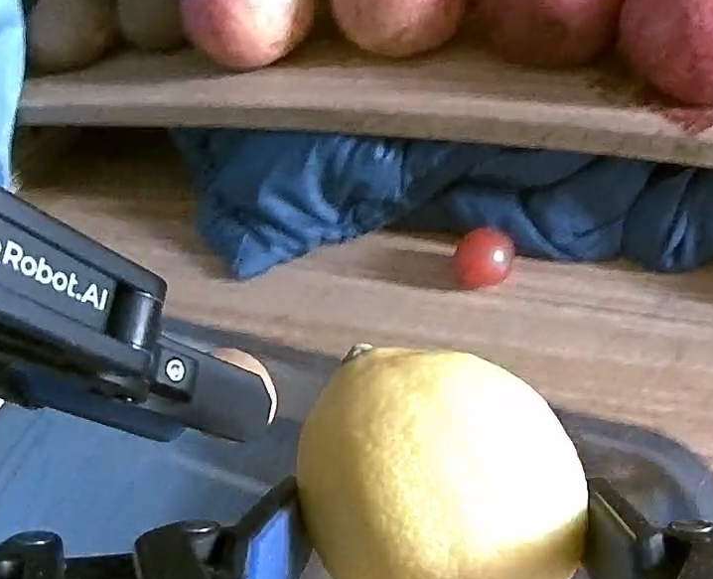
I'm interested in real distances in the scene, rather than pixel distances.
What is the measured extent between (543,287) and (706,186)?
8.0 cm

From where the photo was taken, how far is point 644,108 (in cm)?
27.2

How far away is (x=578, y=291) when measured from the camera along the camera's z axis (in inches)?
11.64

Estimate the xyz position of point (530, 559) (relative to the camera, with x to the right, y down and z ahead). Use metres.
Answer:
(0.027, 0.043, 0.110)

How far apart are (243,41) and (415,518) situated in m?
0.27

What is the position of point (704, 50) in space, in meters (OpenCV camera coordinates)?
(0.125, -0.089, 0.239)

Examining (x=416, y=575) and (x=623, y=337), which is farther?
(x=623, y=337)

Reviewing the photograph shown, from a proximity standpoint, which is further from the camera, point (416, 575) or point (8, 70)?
point (8, 70)

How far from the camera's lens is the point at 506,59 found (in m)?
0.31

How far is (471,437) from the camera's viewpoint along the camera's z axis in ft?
0.38

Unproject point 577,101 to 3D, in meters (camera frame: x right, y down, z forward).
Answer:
(0.088, -0.076, 0.283)

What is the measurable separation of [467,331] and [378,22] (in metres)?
0.14

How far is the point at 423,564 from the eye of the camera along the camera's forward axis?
11.0cm

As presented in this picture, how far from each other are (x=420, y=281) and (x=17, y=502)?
191 millimetres

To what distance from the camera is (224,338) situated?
286 mm

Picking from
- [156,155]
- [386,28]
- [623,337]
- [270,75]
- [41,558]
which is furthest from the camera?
[156,155]

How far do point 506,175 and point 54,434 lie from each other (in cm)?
21.6

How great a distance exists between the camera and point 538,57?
29.8 centimetres

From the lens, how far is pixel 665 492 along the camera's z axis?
206 mm

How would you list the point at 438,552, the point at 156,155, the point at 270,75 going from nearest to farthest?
1. the point at 438,552
2. the point at 270,75
3. the point at 156,155

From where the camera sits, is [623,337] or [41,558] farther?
[623,337]

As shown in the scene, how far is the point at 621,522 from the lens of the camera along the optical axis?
10.5cm

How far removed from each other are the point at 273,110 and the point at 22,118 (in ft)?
0.58
